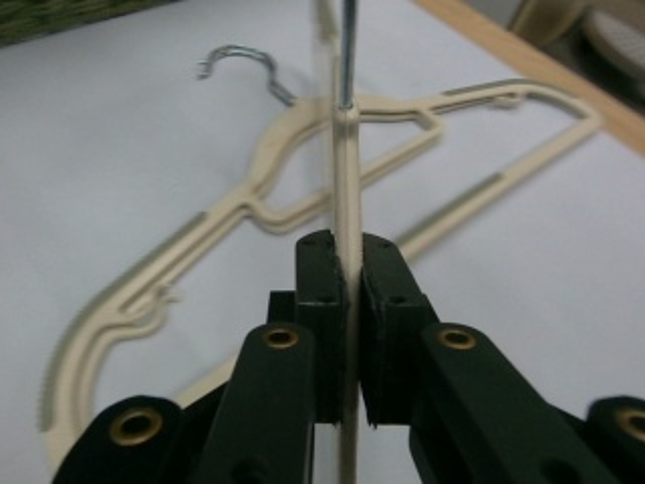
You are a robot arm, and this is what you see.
Operator: So how far away from us is the spot at pixel (127, 218) in this picture? Use mm.
Robot: 229
Operator: What's the camera's distance to the spot at pixel (607, 117)? Use mm.
Robot: 394
Operator: depth of the spot at pixel (343, 440)
Use mm.
Robot: 93
Operator: What's the distance from my viewpoint to the spot at pixel (53, 29)? Use mm.
Robot: 295
Operator: camera to the spot at pixel (37, 446) distance pls
Use mm.
Robot: 165
Operator: Need to know if the spot at pixel (420, 444) is further from the camera than the spot at pixel (170, 247).
Robot: No
